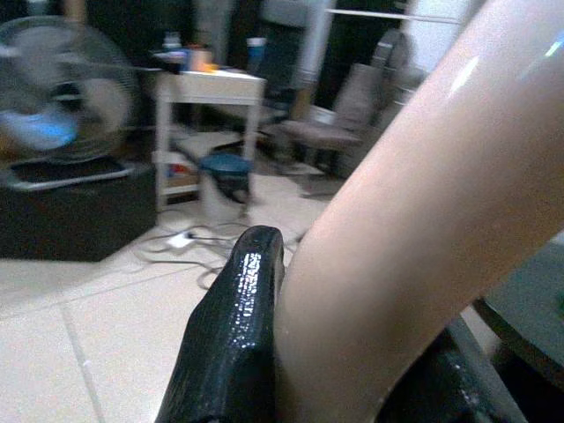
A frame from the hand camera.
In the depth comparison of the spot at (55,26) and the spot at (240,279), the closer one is the spot at (240,279).
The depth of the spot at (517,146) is 4.9cm.
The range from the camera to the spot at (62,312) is 101.6cm.
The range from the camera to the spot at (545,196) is 5.1cm.
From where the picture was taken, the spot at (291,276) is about 6.2cm away.
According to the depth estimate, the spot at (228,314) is 5.7cm from the camera.
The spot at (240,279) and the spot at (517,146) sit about 4.8cm from each other.
